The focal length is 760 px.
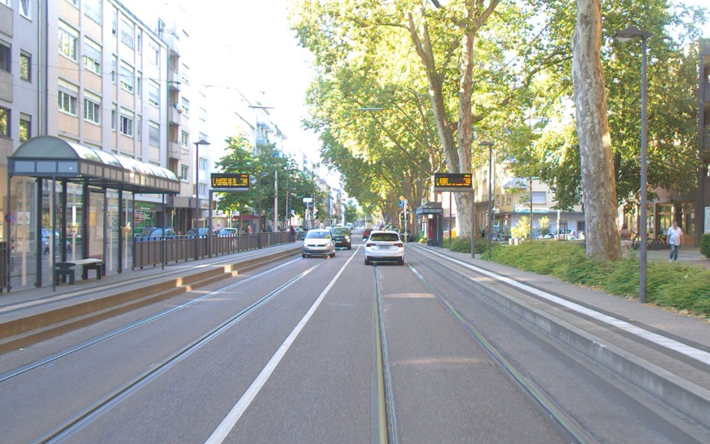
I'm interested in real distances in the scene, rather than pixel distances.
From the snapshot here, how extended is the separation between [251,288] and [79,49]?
27.8m

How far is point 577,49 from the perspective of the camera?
18.7m

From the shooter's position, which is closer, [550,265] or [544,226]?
[550,265]

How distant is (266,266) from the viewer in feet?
101

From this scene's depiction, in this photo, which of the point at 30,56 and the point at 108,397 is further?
the point at 30,56

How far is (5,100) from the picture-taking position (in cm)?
3407

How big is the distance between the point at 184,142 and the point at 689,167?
4016cm

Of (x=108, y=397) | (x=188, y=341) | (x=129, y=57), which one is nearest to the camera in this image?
(x=108, y=397)

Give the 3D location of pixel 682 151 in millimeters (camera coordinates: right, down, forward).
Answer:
(21825, -4464, 49590)

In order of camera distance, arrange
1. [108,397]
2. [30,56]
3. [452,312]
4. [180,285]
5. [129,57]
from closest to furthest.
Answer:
[108,397]
[452,312]
[180,285]
[30,56]
[129,57]

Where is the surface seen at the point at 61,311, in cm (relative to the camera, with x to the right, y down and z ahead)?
(-439, 128, 1161)

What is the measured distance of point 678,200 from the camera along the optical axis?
53.6 m

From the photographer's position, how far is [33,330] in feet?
35.0

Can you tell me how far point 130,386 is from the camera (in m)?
7.67

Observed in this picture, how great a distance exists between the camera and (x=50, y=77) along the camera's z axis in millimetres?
38281

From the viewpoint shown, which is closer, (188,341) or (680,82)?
(188,341)

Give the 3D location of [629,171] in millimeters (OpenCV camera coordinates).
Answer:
(17869, -3139, 48726)

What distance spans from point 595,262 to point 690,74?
1394 inches

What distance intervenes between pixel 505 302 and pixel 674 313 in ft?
11.5

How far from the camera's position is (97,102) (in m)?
45.0

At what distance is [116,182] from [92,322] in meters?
6.13

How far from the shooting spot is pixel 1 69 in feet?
115

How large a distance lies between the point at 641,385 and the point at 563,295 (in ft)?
23.3
